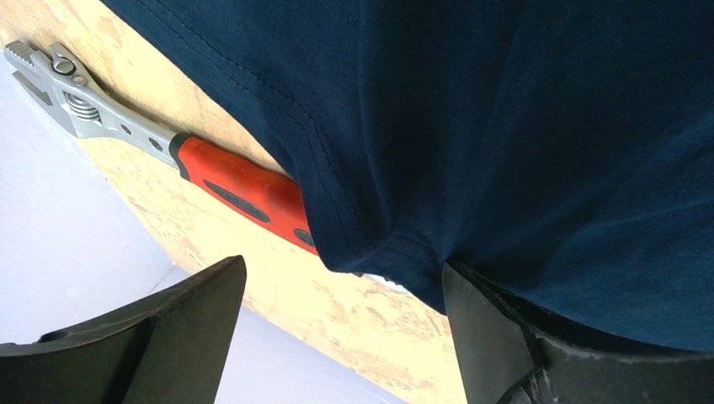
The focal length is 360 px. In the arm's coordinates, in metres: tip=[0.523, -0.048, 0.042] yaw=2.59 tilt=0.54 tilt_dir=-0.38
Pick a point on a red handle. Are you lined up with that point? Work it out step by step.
Red handle: pixel (253, 189)
Spot straight below the gripper: (343, 263)
Offset right in the image: about -0.050 m
Offset up in the image: about 0.009 m
Image right, in the arm's axes = (cos(yaw), sin(yaw)) = (cos(2.59), sin(2.59)) = (-0.852, 0.524)
Image up, in the arm's axes = (-sin(yaw), cos(yaw)) = (-0.524, -0.852)
Move = offset right * image right + offset up * image up = -0.050 * (-0.852, 0.524) + 0.009 * (-0.524, -0.852) = (0.038, -0.034) m
Target = tip + move = (0.523, -0.048) + (0.038, -0.034) = (0.561, -0.082) m
Distance to move = sqrt(0.038^2 + (-0.034)^2) = 0.051 m
Lined up (within 0.02 m)? 0.051 >= 0.02, so no
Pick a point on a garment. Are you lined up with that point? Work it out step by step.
Garment: pixel (484, 130)
Spot straight below the gripper: (343, 263)
Offset right in the image: about 0.032 m
Offset up in the image: about 0.072 m
Image right, in the arm's axes = (cos(yaw), sin(yaw)) = (cos(2.59), sin(2.59)) = (-0.852, 0.524)
Image up, in the arm's axes = (-sin(yaw), cos(yaw)) = (-0.524, -0.852)
Move = offset right * image right + offset up * image up = 0.032 * (-0.852, 0.524) + 0.072 * (-0.524, -0.852) = (-0.065, -0.045) m
Target = tip + move = (0.523, -0.048) + (-0.065, -0.045) = (0.458, -0.093) m
Distance to move = sqrt((-0.065)^2 + (-0.045)^2) = 0.079 m
Lined up (within 0.02 m)? 0.079 >= 0.02, so no
